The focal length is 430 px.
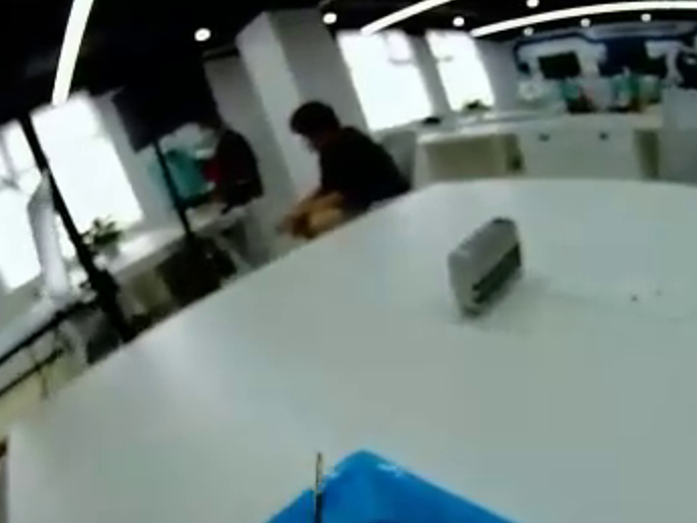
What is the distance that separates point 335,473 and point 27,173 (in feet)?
13.805

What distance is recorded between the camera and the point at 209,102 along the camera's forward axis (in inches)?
68.81

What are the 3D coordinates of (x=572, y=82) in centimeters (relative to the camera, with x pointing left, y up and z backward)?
(-237.5, 204.1, -390.4)

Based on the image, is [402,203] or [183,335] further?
[402,203]

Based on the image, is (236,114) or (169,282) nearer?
(169,282)

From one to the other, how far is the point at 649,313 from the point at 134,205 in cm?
417.3

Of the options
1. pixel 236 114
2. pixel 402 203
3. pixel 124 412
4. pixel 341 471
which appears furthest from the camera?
pixel 236 114

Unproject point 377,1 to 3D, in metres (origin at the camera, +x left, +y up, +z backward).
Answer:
(-0.387, 2.938, -4.167)

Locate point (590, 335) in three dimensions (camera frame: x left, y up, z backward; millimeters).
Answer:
(-214, -53, -333)

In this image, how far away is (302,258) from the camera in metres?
0.818

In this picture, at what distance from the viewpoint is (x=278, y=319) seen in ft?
1.849

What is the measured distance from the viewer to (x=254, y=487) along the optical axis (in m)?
0.271

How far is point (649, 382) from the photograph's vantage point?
256 millimetres

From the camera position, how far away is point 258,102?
4.373 meters

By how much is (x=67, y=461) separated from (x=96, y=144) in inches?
157.77

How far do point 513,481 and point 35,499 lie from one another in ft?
1.465

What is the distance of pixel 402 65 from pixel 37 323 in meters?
5.283

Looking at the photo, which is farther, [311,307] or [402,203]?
[402,203]

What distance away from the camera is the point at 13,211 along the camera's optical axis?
3.031m

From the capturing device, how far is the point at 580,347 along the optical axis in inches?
12.66

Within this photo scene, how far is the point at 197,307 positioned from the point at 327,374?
0.421m

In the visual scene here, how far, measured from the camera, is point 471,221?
0.745 m

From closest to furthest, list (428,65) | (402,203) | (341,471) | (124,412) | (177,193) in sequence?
(341,471) < (124,412) < (402,203) < (177,193) < (428,65)
